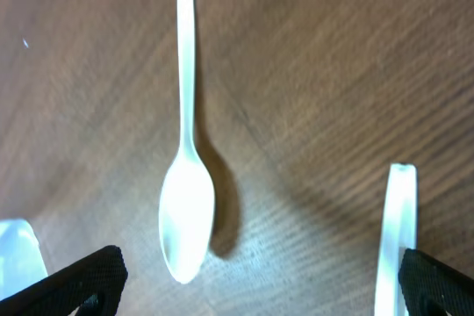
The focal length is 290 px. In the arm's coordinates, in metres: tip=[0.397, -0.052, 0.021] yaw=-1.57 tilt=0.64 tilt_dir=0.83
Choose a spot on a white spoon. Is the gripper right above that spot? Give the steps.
White spoon: at (188, 190)
Spot straight below the gripper: (299, 236)
Error right in the image ≈ -0.056 m
Error up in the image ≈ 0.017 m
Image right, in the arm's axes = (cos(yaw), sin(yaw)) = (cos(-1.57), sin(-1.57)) = (0.001, -1.000)
Image up, in the arm's axes = (-sin(yaw), cos(yaw)) = (1.000, 0.001)
Move = error right × image right + error up × image up = -0.056 × (0.001, -1.000) + 0.017 × (1.000, 0.001) = (0.017, 0.056) m
New position = tip + move = (0.397, -0.052) + (0.017, 0.056) = (0.414, 0.004) m
Distance to move = √(0.017² + 0.056²) = 0.059 m
Lined up (within 0.02 m)? 0.059 ≥ 0.02, so no
